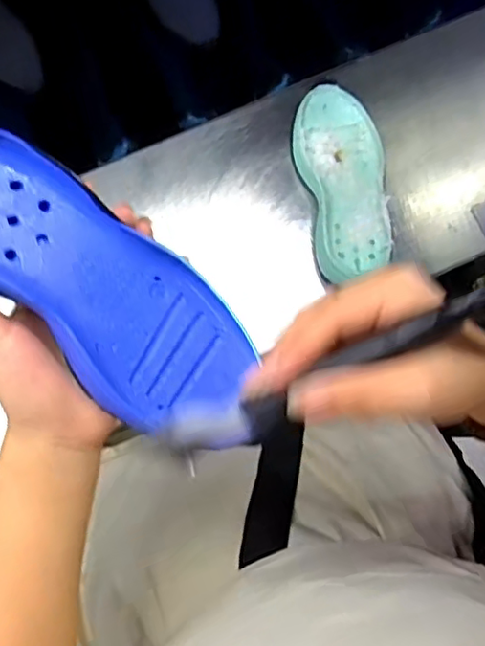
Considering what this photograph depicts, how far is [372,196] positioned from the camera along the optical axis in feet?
1.87

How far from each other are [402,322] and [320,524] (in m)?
0.21

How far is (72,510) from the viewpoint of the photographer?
12.23 inches

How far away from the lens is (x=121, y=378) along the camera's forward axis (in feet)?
1.01

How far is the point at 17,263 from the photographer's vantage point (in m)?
0.29

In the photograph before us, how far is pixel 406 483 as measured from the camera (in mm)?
467

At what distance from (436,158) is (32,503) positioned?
50.5 cm

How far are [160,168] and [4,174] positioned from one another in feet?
1.00

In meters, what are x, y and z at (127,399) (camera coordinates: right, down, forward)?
(-0.059, 0.039, 0.304)

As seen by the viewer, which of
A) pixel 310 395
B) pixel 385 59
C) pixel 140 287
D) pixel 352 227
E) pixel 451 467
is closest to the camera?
pixel 310 395

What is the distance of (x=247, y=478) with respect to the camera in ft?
1.48

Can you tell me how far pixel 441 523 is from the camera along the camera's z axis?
17.48 inches

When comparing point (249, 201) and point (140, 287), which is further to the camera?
point (249, 201)

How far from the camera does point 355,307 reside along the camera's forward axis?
0.843ft

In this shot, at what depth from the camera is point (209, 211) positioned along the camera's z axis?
0.59 metres

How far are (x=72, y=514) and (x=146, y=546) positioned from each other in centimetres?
12.8

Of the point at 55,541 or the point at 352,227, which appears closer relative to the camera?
the point at 55,541

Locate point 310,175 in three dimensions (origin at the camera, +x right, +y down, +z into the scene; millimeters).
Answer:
(65, -141, 575)

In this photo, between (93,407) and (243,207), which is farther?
(243,207)

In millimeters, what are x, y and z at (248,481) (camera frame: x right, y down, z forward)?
(4, 118, 447)

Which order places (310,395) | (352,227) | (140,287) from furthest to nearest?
(352,227) → (140,287) → (310,395)

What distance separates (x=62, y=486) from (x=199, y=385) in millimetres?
88

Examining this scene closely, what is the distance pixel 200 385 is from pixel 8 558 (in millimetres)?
131
